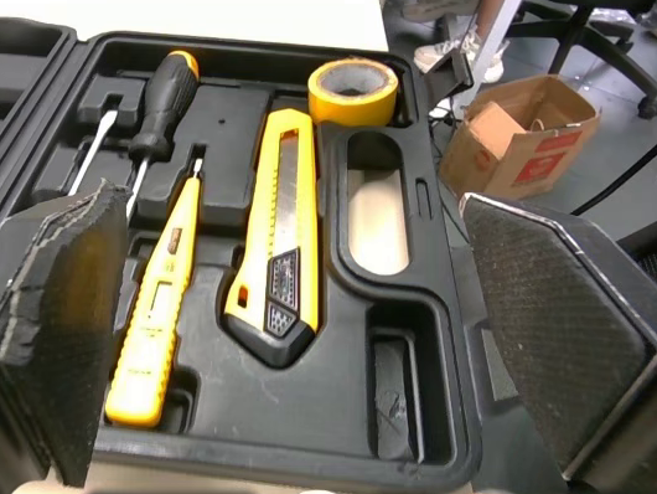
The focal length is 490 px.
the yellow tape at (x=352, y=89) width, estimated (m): 0.045
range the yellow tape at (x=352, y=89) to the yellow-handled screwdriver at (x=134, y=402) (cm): 18.8
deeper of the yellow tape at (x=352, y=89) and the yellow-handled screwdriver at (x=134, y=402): yellow tape
